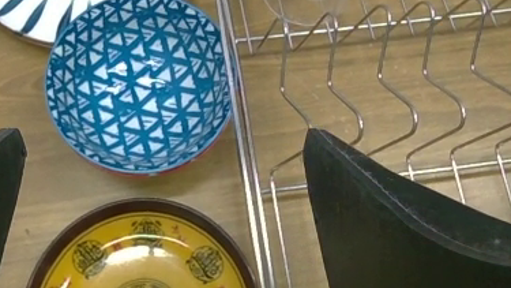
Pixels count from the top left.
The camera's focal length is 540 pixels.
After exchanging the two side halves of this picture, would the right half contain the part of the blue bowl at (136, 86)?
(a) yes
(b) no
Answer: a
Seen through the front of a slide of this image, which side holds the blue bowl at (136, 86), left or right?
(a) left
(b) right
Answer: a
